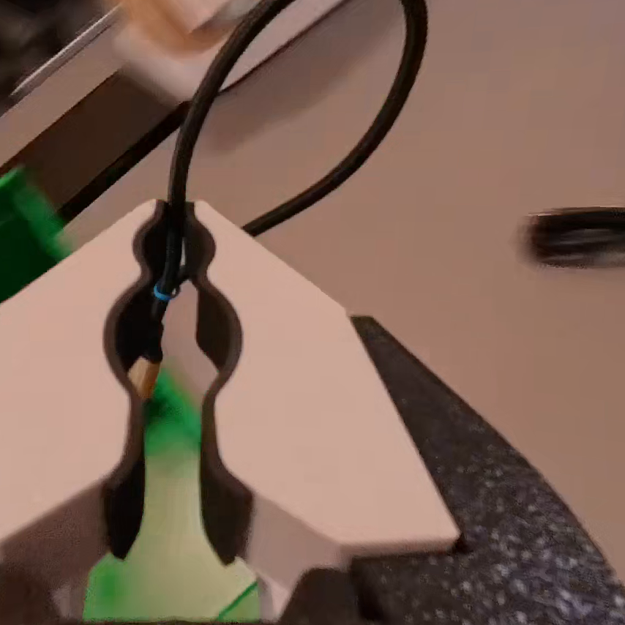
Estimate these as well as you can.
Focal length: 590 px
What distance is the point at (196, 21) from the camera at?
Answer: 37.8 centimeters
the depth at the point at (165, 391)?
Answer: 34.8 centimeters
how far away is the point at (49, 383) from the point at (391, 313)
Answer: 32.6 centimeters
How far would I have to move to get from the point at (170, 534) to the point at (196, 21) in a straight line?
Answer: 32.9 centimeters
